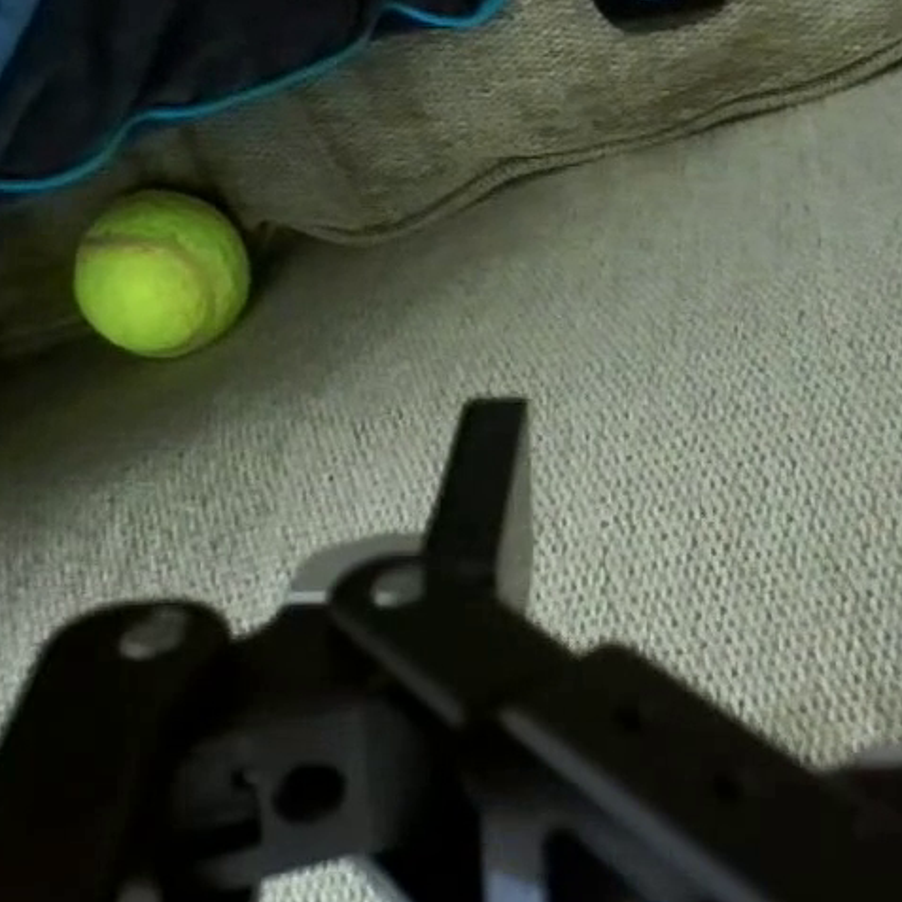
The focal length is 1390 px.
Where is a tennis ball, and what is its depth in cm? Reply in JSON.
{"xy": [163, 269], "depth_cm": 52.0}
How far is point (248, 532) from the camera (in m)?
0.398
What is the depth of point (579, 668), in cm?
9.6
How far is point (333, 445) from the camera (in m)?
0.413
